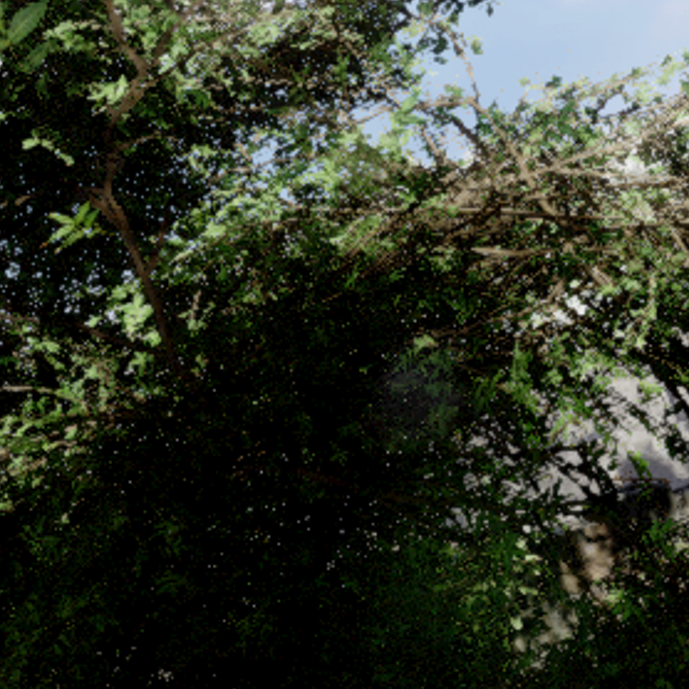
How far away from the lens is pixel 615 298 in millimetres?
2745

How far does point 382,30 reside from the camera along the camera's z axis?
5620 millimetres

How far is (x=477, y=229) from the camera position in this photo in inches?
90.8

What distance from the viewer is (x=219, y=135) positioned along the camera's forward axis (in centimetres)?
526

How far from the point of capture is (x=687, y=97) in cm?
555
